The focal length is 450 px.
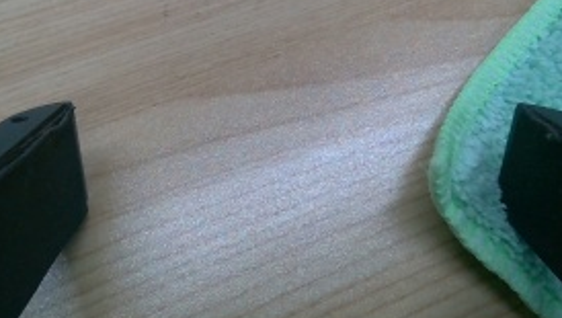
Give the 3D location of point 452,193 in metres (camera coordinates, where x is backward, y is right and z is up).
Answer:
(-0.094, 0.035, -0.007)

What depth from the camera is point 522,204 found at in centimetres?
8.5

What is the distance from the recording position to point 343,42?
0.114 m

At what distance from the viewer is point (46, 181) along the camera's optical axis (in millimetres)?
72

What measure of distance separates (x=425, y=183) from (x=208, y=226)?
0.161ft

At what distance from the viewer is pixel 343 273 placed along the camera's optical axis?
94mm

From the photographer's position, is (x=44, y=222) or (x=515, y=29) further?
(x=515, y=29)

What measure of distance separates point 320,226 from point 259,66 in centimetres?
4.2

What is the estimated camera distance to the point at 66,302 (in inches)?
3.50

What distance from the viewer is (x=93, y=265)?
9.2cm

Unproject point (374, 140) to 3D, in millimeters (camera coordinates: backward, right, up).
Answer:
(-105, 22, 4)

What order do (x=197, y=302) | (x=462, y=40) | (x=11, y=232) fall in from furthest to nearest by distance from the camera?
(x=462, y=40) → (x=197, y=302) → (x=11, y=232)

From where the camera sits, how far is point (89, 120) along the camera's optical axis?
0.102m

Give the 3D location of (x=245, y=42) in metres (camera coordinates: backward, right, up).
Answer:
(-0.112, -0.009, 0.030)

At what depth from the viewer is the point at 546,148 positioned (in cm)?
7.8

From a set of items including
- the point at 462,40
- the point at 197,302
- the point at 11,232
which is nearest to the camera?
the point at 11,232

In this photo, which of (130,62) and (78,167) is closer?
(78,167)

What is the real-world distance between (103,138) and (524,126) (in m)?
0.087

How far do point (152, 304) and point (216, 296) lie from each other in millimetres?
13

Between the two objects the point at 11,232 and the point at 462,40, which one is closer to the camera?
the point at 11,232

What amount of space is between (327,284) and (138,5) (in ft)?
0.275

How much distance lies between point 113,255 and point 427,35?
93 mm

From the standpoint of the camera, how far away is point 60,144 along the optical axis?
7.5cm
